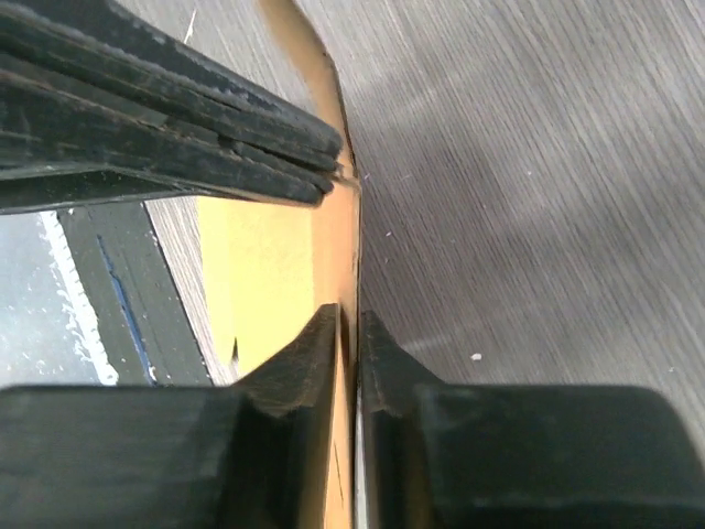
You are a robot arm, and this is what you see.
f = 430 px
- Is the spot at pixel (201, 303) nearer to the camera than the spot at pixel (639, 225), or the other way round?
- Pretty sure it's the spot at pixel (639, 225).
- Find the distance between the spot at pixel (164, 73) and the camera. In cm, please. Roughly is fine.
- Estimated at 6 cm.
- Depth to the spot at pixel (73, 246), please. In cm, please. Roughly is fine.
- It's about 37 cm away.
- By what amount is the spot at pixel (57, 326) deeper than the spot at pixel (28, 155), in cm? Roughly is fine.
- 34 cm more distance.
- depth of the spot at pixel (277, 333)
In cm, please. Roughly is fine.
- 28 cm from the camera.
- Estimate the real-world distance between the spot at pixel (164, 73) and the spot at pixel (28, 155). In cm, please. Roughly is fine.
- roughly 2 cm
